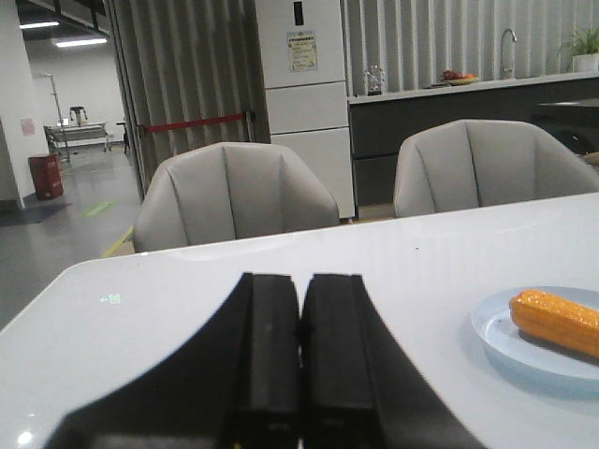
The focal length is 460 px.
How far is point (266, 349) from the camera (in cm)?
8.7
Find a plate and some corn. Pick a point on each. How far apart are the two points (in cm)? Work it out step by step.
Plate: pixel (529, 359), depth: about 44.7 cm
Corn: pixel (552, 318), depth: about 45.2 cm
Offset across the image: about 4.6 cm
Depth offset = 45.2 - 44.7 = 0.5 cm
Total distance = sqrt(offset across the image^2 + depth offset^2) = sqrt(4.6^2 + 0.5^2) = 4.6 cm
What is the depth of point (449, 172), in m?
1.127
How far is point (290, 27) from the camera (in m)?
2.999
